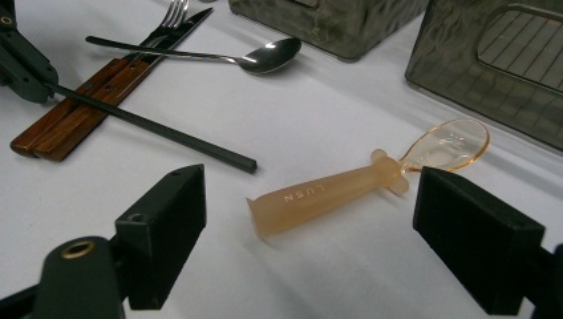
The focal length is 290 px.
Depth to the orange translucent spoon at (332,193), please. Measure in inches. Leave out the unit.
5.3
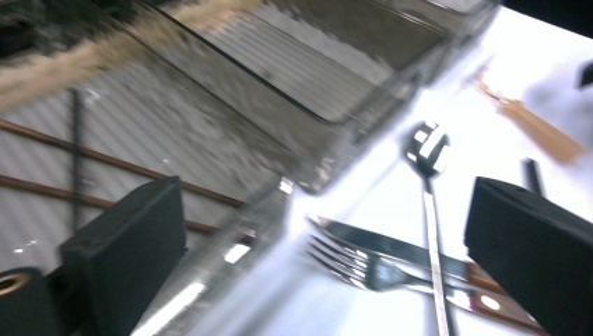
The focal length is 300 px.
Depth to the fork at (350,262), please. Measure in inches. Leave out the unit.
7.8
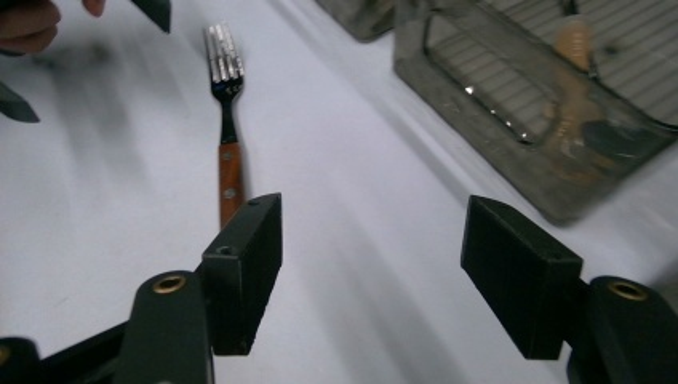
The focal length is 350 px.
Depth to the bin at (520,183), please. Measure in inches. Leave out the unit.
7.1
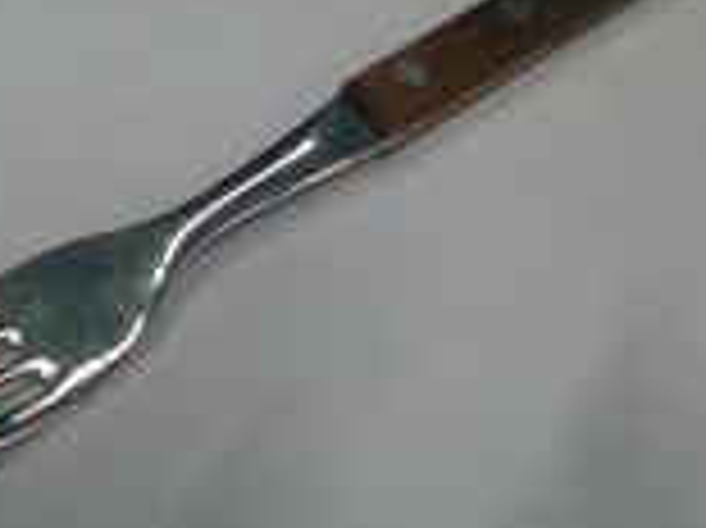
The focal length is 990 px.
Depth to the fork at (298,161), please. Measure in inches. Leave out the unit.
6.4
